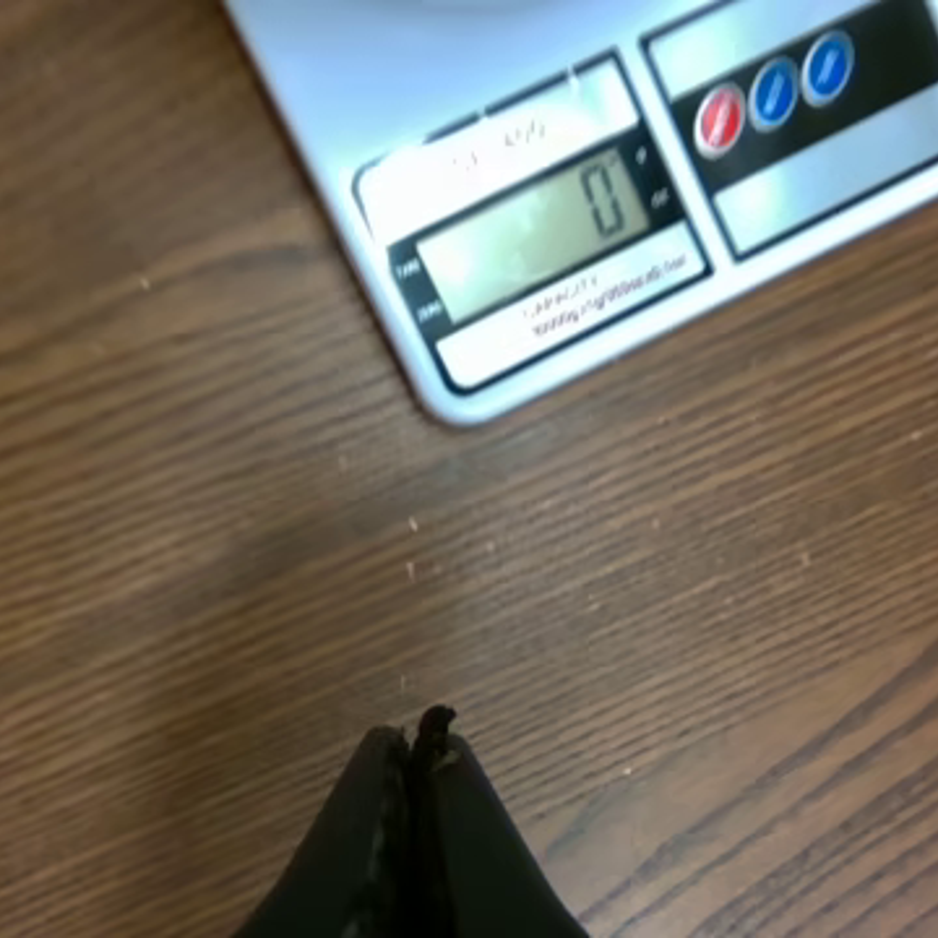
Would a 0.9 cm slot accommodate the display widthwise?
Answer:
No
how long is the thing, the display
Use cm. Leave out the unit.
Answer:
5.1
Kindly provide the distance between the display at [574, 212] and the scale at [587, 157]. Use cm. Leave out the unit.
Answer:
1.3
